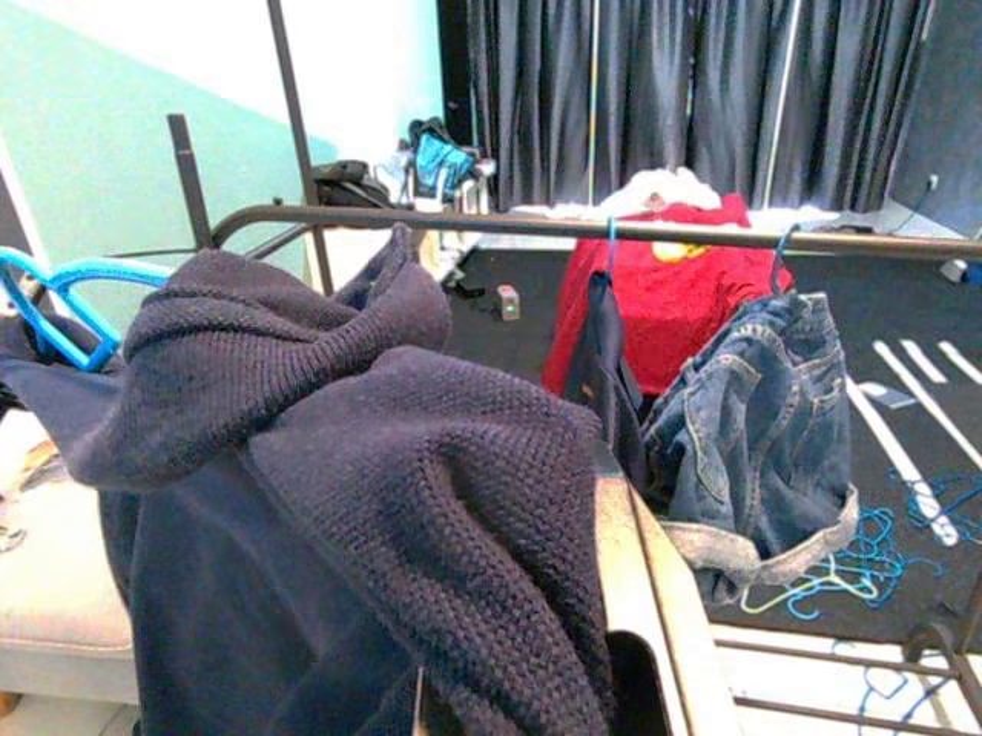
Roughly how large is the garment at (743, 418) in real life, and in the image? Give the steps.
Actual span ~ 23.4 cm
Opposite edges: (734, 318), (759, 582)
Span in the image = sqrt((759 - 734)**2 + (582 - 318)**2) = 265 px
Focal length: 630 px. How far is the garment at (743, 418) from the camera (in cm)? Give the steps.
Distance = focal length * actual span / span in the image = 630 * 23.4 / 265 = 55.6 cm
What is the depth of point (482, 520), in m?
0.064
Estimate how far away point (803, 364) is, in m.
0.593
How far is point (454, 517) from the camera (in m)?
0.063
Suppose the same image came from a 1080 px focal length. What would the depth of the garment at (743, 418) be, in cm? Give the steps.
Distance = focal length * actual span / span in the image = 1080 * 23.4 / 265 = 95.4 cm
